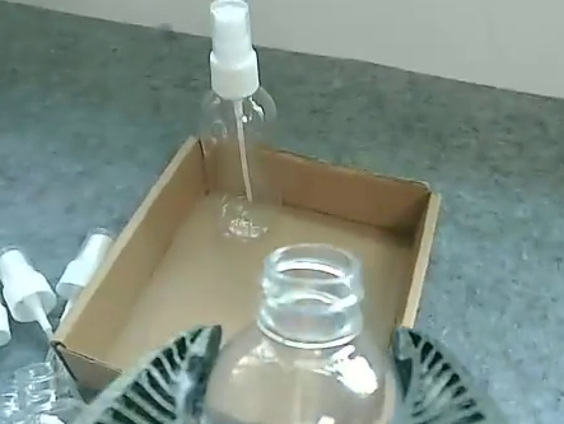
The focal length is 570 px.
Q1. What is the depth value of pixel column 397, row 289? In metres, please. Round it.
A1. 0.32 metres from the camera.

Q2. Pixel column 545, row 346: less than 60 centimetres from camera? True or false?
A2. True.

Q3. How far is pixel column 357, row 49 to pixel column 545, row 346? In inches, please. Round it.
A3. Close to 11 inches.

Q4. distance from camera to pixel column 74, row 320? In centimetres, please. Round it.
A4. Roughly 26 centimetres from the viewpoint.

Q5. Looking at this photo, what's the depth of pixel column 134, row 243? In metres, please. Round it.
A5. Roughly 0.30 metres from the viewpoint.

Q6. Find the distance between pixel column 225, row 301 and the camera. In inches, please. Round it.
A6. Maybe 12 inches.

